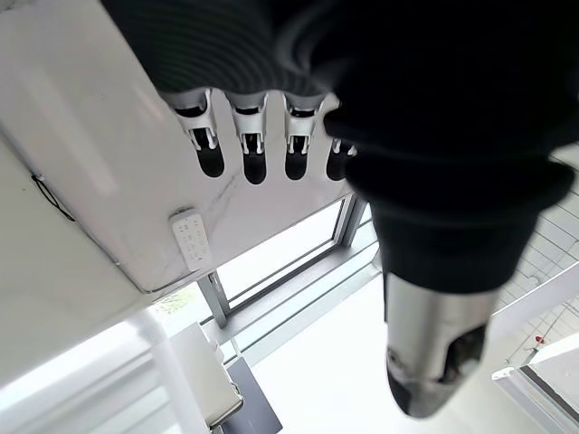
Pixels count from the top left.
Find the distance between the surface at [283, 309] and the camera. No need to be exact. 239 cm
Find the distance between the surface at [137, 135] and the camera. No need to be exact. 50 cm
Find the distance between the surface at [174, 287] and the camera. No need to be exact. 85 cm
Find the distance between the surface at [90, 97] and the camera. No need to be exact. 42 cm
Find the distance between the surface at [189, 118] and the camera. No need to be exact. 13 cm
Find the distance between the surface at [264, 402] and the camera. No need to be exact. 121 cm
